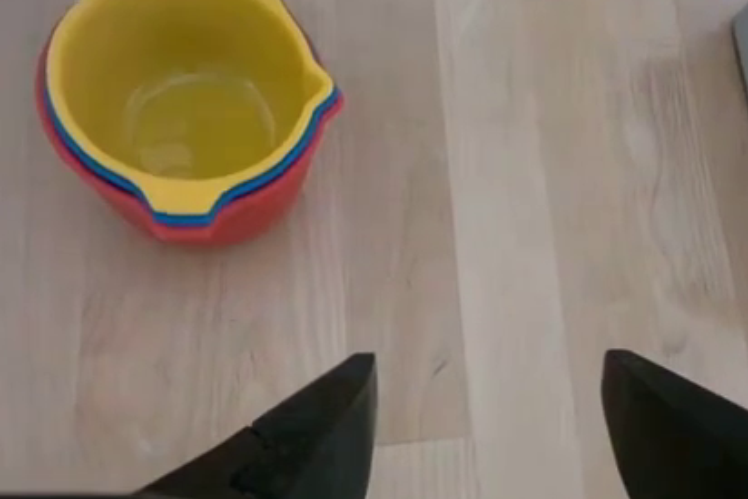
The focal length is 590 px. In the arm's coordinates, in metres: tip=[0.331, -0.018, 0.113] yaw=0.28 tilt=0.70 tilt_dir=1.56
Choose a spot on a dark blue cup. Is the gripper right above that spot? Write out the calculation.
Dark blue cup: at (171, 227)
Where the gripper would land: (381, 417)
Error right in the image: about -0.072 m
Error up in the image: about 0.049 m
Image right, in the arm's axes = (cos(yaw), sin(yaw)) = (cos(0.28), sin(0.28)) = (0.961, 0.276)
Image up, in the arm's axes = (-sin(yaw), cos(yaw)) = (-0.276, 0.961)
Move = error right * image right + error up * image up = -0.072 * (0.961, 0.276) + 0.049 * (-0.276, 0.961) = (-0.083, 0.027) m
New position = tip + move = (0.331, -0.018) + (-0.083, 0.027) = (0.248, 0.009) m
Length of the move = sqrt((-0.083)^2 + 0.027^2) = 0.087 m
Lined up (within 0.02 m)? 0.087 >= 0.02, so no
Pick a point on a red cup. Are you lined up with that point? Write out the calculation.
Red cup: at (233, 220)
Where the gripper would land: (381, 417)
Error right in the image: about -0.057 m
Error up in the image: about 0.058 m
Image right, in the arm's axes = (cos(yaw), sin(yaw)) = (cos(0.28), sin(0.28)) = (0.961, 0.276)
Image up, in the arm's axes = (-sin(yaw), cos(yaw)) = (-0.276, 0.961)
Move = error right * image right + error up * image up = -0.057 * (0.961, 0.276) + 0.058 * (-0.276, 0.961) = (-0.071, 0.040) m
New position = tip + move = (0.331, -0.018) + (-0.071, 0.040) = (0.260, 0.022) m
Length of the move = sqrt((-0.071)^2 + 0.040^2) = 0.081 m
Lined up (within 0.02 m)? 0.081 >= 0.02, so no
